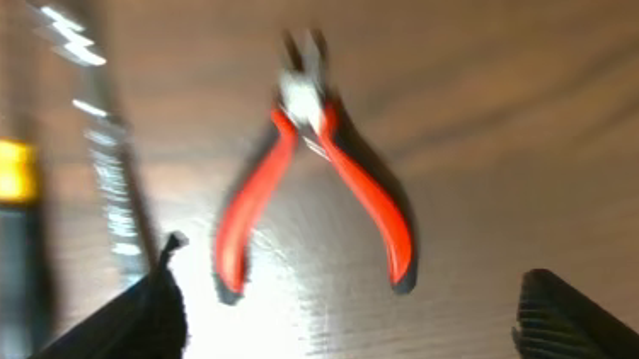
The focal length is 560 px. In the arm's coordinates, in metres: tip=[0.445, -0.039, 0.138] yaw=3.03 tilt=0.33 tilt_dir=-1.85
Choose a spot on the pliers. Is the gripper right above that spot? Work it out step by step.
Pliers: at (309, 118)
Going straight down, the gripper lands at: (330, 161)
Error right in the picture ≈ -0.008 m
Error up in the picture ≈ 0.018 m
Picture right, in the arm's axes = (cos(yaw), sin(yaw)) = (cos(3.03), sin(3.03)) = (-0.994, 0.111)
Picture up, in the arm's axes = (-sin(yaw), cos(yaw)) = (-0.111, -0.994)
Move = error right · picture right + error up · picture up = -0.008 · (-0.994, 0.111) + 0.018 · (-0.111, -0.994) = (0.006, -0.019) m
Target = tip + move = (0.445, -0.039) + (0.006, -0.019) = (0.451, -0.058) m
Length of the move = √(0.006² + (-0.019)²) = 0.01992 m
Lined up (within 0.02 m)? 0.01992 < 0.02, so yes
